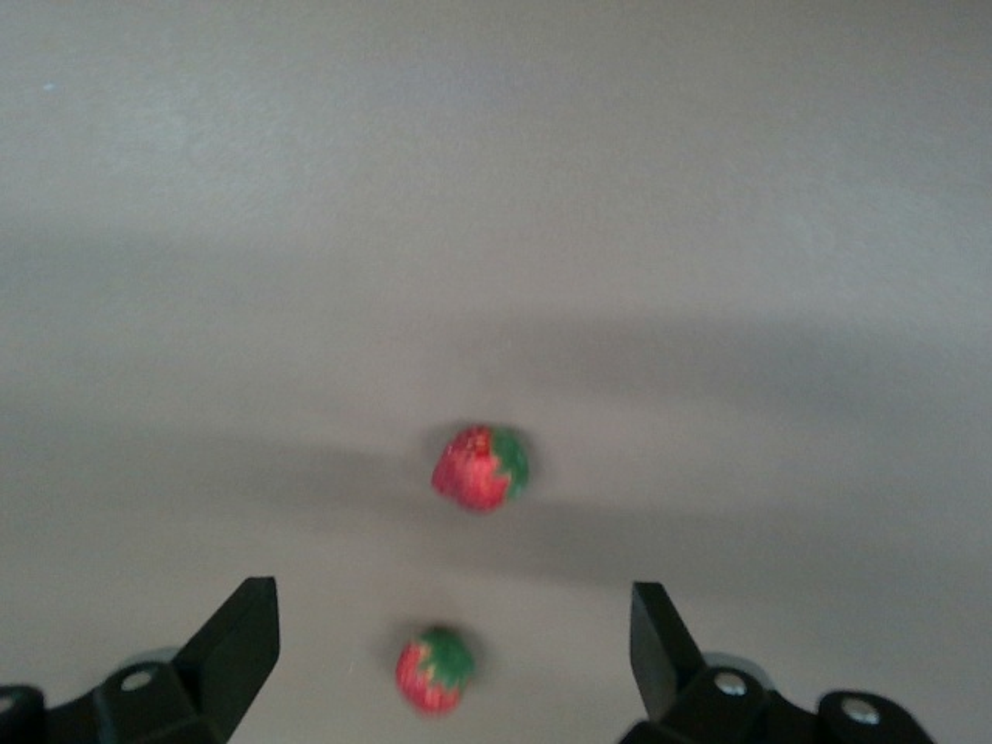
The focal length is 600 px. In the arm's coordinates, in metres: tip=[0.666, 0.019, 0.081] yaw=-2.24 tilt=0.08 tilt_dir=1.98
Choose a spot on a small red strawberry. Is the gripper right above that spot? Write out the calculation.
Small red strawberry: pixel (481, 471)
Where the gripper would land: (475, 502)
Error right in the image ≈ 0.001 m
Error up in the image ≈ 0.013 m
Image right, in the arm's axes = (cos(yaw), sin(yaw)) = (cos(-2.24), sin(-2.24)) = (-0.620, -0.784)
Image up, in the arm's axes = (-sin(yaw), cos(yaw)) = (0.784, -0.620)
Move = error right × image right + error up × image up = 0.001 × (-0.620, -0.784) + 0.013 × (0.784, -0.620) = (0.010, -0.009) m
Target = tip + move = (0.666, 0.019) + (0.010, -0.009) = (0.676, 0.010) m
Length of the move = √(0.010² + (-0.009)²) = 0.013 m
Lined up (within 0.02 m)? 0.013 < 0.02, so yes
